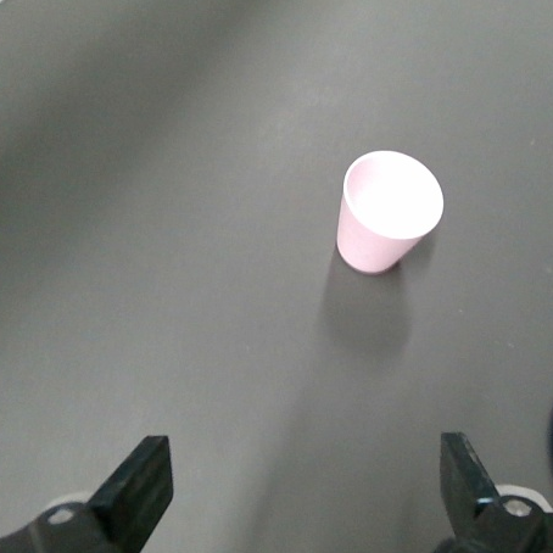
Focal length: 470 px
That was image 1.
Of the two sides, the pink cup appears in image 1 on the right.
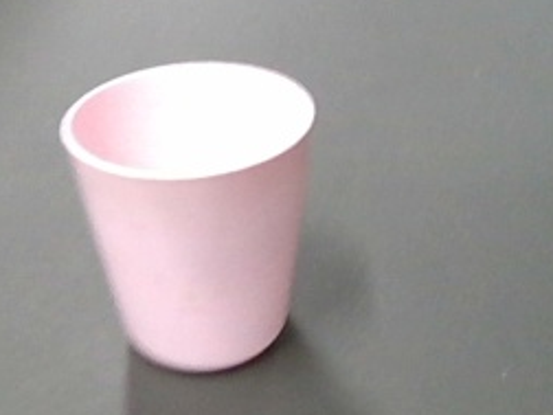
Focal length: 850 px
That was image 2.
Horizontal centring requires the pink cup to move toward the right.
